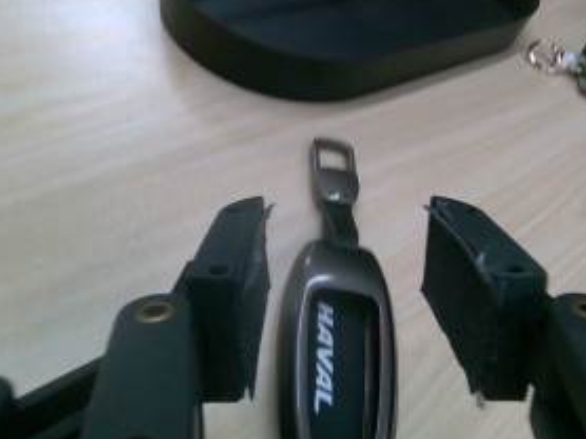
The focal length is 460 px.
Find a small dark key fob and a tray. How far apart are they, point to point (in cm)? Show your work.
Small dark key fob: at (336, 328), depth: about 15.4 cm
Tray: at (321, 26), depth: about 28.9 cm
Offset in the image plane: about 15.4 cm
Depth offset = 28.9 - 15.4 = 13.5 cm
Total distance = sqrt(offset in the image plane^2 + depth offset^2) = sqrt(15.4^2 + 13.5^2) = 20.5 cm
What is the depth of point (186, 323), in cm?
6.7
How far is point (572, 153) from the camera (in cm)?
28.3
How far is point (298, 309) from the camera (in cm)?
15.5
